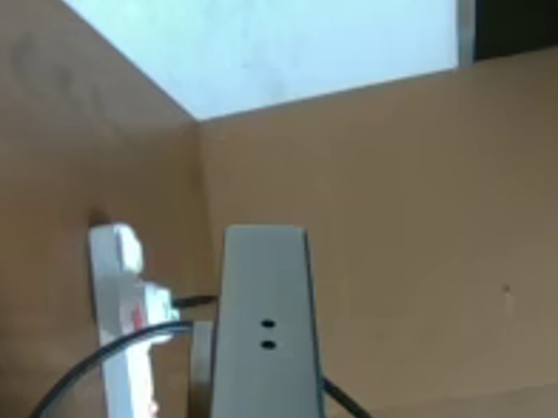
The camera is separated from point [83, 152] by 835 mm.
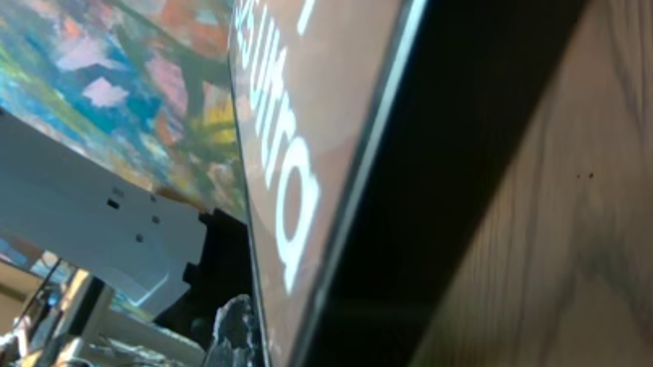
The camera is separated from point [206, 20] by 972 mm.
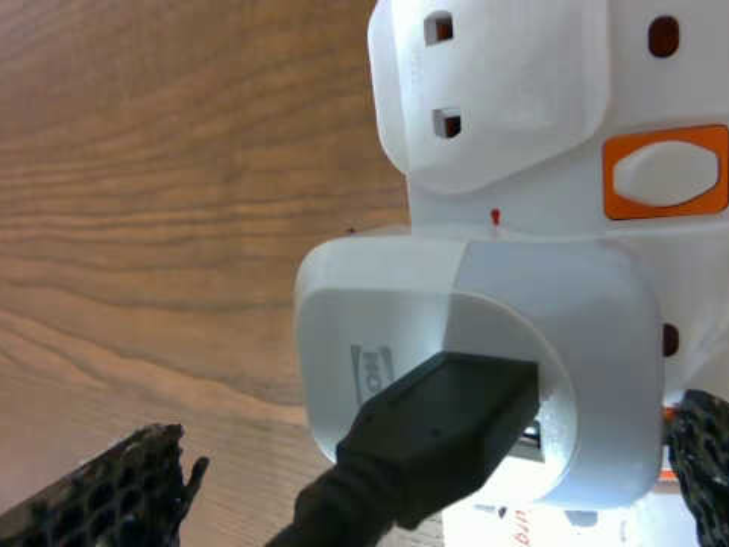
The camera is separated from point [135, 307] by 231 mm.
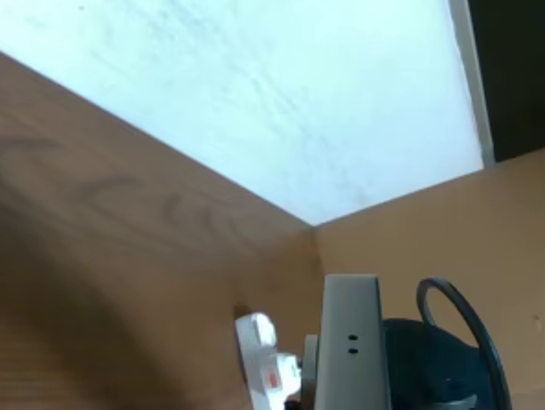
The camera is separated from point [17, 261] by 466 mm.
